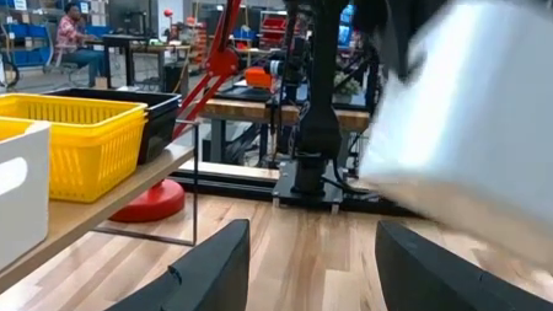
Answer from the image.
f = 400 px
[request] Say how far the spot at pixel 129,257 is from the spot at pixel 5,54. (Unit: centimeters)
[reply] 418.0cm.
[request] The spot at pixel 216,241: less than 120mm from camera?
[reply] Yes.
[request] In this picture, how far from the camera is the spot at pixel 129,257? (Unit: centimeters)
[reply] 53.5cm.
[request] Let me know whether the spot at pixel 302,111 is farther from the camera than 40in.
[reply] No.
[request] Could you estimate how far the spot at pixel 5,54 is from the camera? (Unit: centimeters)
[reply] 380.5cm.
